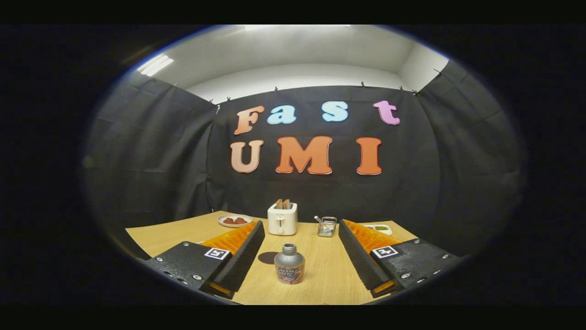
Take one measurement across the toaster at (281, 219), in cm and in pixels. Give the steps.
Physical span ≈ 14.2 cm
Endpoints: (267, 219), (297, 219)
Span in the image = 297 − 267 = 30 px
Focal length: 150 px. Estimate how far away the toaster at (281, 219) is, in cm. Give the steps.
Depth = focal length × physical span ÷ span in the image = 150 × 14.2 ÷ 30 = 71.0 cm
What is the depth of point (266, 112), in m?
1.065
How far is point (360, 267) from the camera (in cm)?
8.1
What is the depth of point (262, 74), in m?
1.373
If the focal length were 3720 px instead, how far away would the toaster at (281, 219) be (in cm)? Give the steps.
Depth = focal length × physical span ÷ span in the image = 3720 × 14.2 ÷ 30 = 1760.8 cm
